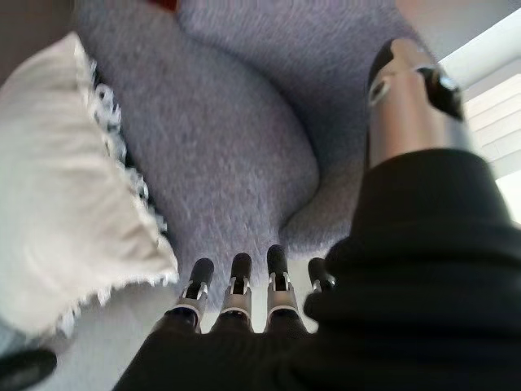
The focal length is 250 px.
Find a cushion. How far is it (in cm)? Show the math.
Pixel: (80, 235)
Edge pixels: (8, 78), (90, 295)
Size in the image = sqrt((90 - 8)^2 + (295 - 78)^2) = 232 px
Real size: about 35.7 cm
Distance = focal length * real size / size in the image = 250 * 35.7 / 232 = 38.5 cm
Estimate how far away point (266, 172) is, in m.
0.571
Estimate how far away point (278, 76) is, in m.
0.793
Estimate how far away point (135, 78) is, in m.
0.425
